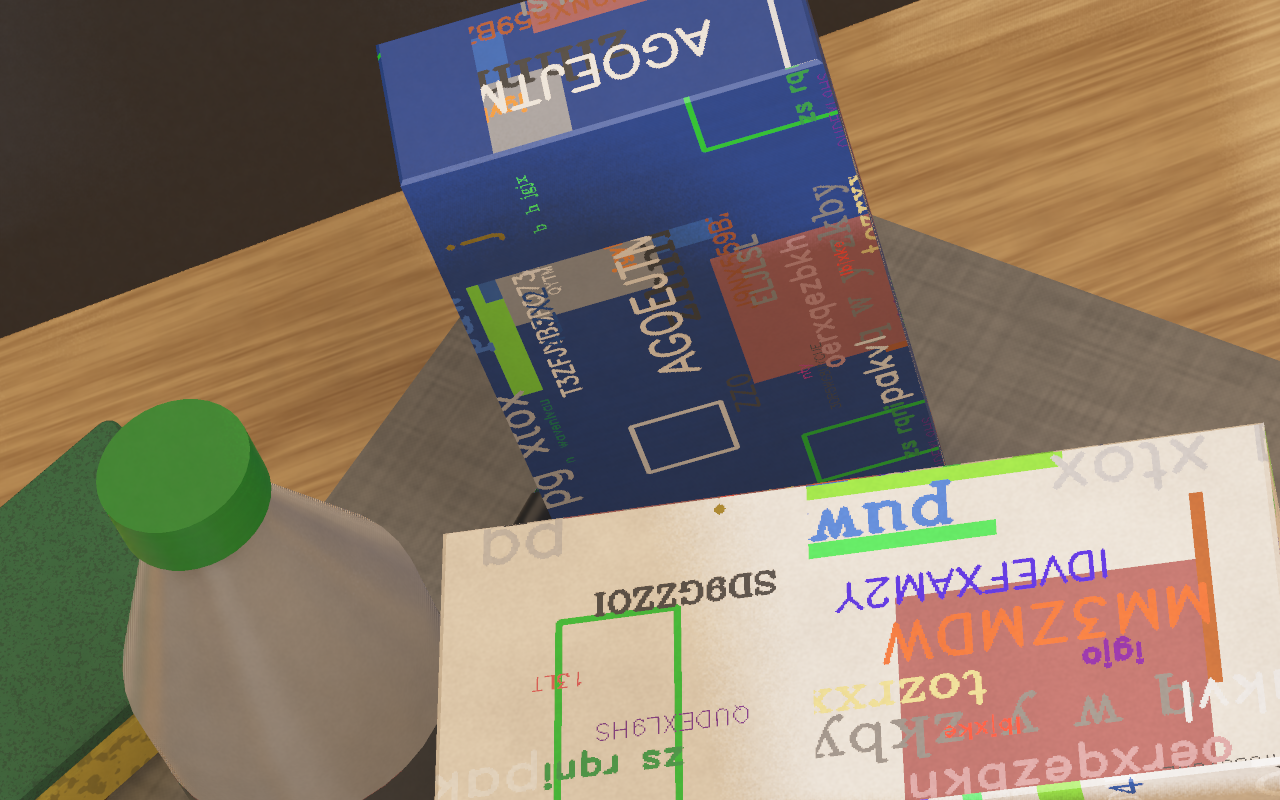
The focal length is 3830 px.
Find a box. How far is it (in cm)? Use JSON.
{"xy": [658, 247], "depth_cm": 79.2}
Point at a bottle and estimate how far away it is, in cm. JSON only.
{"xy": [266, 623], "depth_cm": 72.6}
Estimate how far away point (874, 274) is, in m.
0.811
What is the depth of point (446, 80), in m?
0.776
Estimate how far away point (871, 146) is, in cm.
97.8
